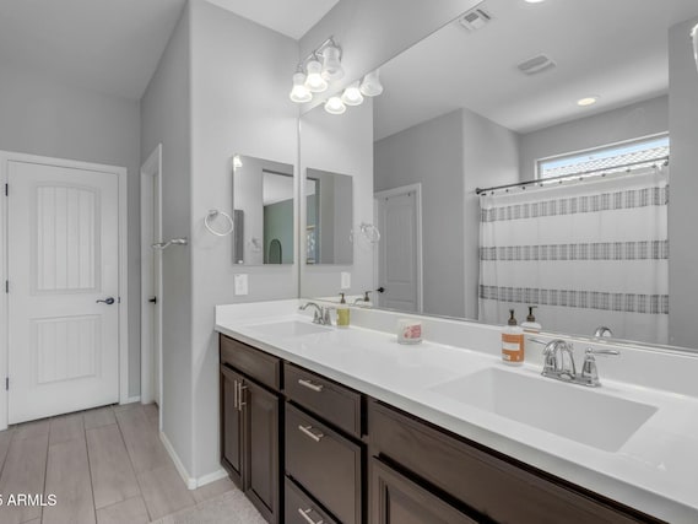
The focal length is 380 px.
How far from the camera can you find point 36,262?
297 centimetres

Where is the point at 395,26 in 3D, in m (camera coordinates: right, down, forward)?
(0.22, -1.12, 1.79)

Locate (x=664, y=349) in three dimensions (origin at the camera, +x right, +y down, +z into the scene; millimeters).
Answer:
(871, 241, 1011)

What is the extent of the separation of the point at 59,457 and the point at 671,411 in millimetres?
3140

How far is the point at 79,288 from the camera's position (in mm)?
3131

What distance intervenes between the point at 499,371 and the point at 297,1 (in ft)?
7.18

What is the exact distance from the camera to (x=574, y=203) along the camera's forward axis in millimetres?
1192

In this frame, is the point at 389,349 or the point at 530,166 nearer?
the point at 530,166

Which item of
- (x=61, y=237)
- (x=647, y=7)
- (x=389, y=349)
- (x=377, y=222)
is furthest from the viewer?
(x=61, y=237)

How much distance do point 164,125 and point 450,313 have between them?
2.27m

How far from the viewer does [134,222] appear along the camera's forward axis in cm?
336

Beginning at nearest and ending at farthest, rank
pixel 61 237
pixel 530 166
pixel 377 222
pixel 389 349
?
1. pixel 530 166
2. pixel 389 349
3. pixel 377 222
4. pixel 61 237

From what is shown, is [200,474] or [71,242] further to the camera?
[71,242]

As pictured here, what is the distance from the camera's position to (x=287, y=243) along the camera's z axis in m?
2.43

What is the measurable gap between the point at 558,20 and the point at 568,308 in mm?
935

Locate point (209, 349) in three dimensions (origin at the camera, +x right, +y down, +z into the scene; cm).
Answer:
(-78, 49, 214)

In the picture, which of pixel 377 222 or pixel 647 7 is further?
pixel 377 222

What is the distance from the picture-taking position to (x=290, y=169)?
2432mm

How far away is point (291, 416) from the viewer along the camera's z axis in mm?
1478

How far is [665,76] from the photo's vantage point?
100 cm

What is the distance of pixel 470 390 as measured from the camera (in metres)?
1.17

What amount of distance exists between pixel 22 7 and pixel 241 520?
9.96ft

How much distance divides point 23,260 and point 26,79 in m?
1.38
